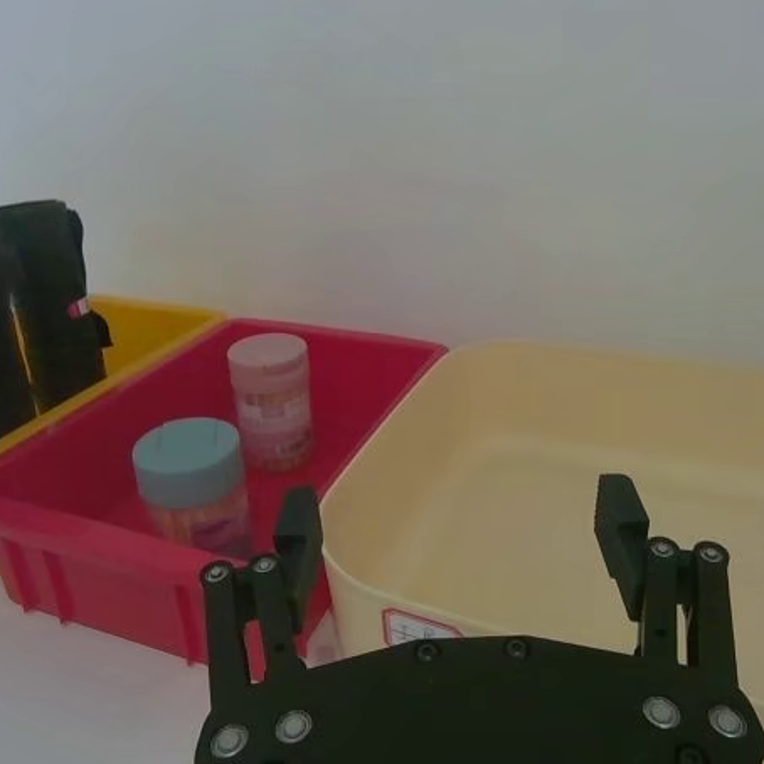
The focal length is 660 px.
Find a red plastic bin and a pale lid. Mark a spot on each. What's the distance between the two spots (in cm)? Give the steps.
Red plastic bin: pixel (63, 537), depth ~ 27.6 cm
Pale lid: pixel (268, 354), depth ~ 40.9 cm
Gap in the image plane ~ 9.5 cm
Depth gap = 40.9 - 27.6 = 13.3 cm
Total distance = sqrt(gap in the image plane**2 + depth gap**2) = sqrt(9.5**2 + 13.3**2) = 16.3 cm
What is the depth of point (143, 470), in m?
0.30
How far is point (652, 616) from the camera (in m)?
0.14
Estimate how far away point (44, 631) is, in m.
0.32
